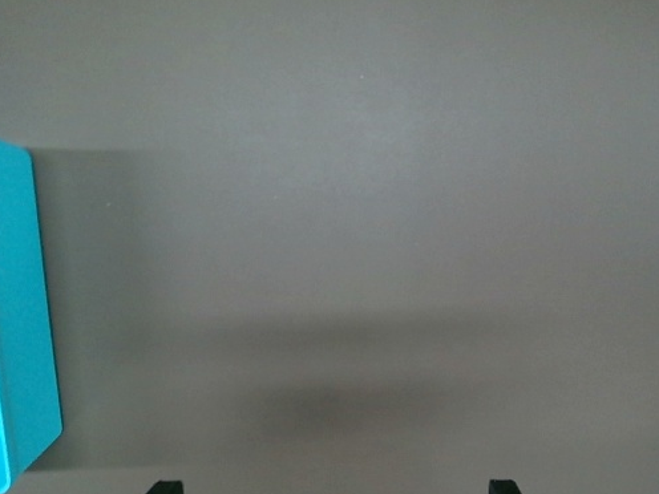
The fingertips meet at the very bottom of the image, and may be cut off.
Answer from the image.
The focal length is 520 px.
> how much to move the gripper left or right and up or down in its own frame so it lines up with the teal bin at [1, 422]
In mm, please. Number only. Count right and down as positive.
(-310, 72)
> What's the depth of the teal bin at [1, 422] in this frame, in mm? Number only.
443
